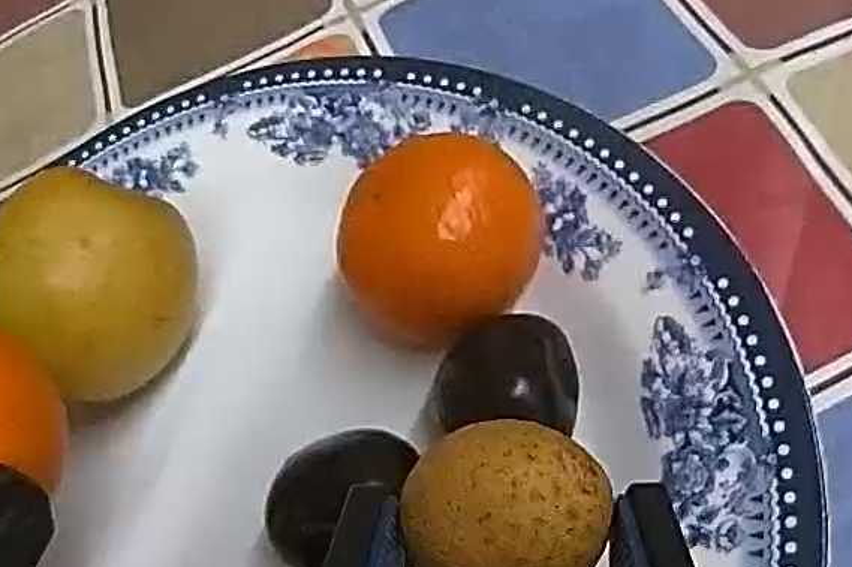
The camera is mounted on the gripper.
1. in this photo, which way does the dark fruit at pixel (312, 486) have to slide to end up at the yellow-green fruit at pixel (87, 270): right or left?
Left.
2. On the image's horizontal axis, does the yellow-green fruit at pixel (87, 270) fall left or right of the orange at pixel (436, 243)?
Left.
3. Is the orange at pixel (436, 243) more than 2 cm wide?
Yes.
4. Which vertical direction in the frame gets the orange at pixel (436, 243) over to the dark fruit at pixel (312, 486)?
Down.
5. To place the yellow-green fruit at pixel (87, 270) at the dark fruit at pixel (312, 486), would a person move it down or up in the picture?
Down.
